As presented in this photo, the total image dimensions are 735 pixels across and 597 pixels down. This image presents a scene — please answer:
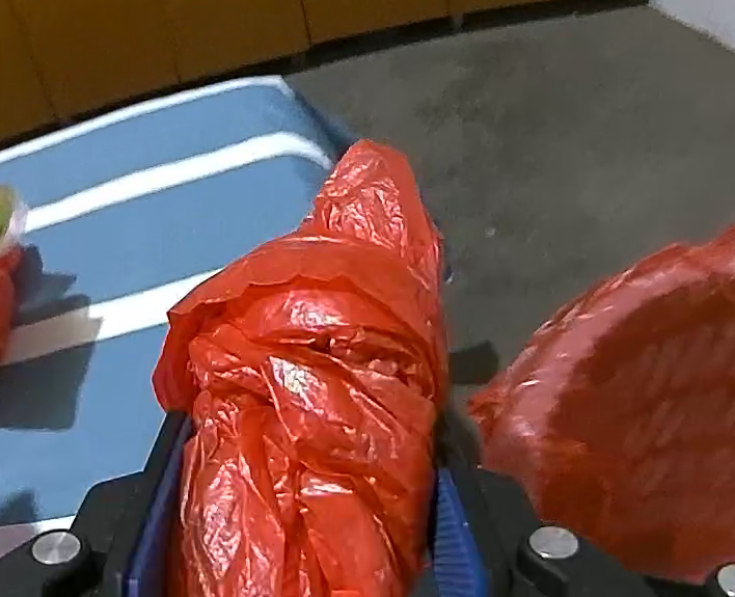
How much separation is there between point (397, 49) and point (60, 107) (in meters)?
0.966

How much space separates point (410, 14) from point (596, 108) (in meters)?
0.616

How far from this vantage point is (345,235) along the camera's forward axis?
14.6cm

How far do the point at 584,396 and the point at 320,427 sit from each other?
7.89 inches

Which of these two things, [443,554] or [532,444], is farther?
[532,444]

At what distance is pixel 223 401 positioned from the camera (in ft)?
0.347

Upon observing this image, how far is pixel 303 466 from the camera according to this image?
99mm

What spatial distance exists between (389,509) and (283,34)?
170.3 cm

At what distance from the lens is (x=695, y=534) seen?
14.71 inches

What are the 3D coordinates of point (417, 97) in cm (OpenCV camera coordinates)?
(12.8, -48.9, 151.2)

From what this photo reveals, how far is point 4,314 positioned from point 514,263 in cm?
85.9

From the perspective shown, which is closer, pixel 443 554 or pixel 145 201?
pixel 443 554

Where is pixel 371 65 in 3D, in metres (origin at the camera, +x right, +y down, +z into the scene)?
(0.017, -0.636, 1.681)

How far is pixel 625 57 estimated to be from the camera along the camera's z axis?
155.5cm

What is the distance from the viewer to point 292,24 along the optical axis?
1598mm

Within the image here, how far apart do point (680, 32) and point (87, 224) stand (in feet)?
6.099

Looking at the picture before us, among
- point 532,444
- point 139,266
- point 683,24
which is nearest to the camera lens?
point 532,444

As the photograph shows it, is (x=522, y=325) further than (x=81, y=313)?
Yes

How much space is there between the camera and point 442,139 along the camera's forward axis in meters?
1.346

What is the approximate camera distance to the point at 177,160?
424 millimetres

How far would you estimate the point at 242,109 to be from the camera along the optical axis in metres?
0.469

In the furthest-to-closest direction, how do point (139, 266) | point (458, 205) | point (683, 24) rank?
point (683, 24) > point (458, 205) > point (139, 266)

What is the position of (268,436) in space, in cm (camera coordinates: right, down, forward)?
(-1.6, 2.3, 10.2)
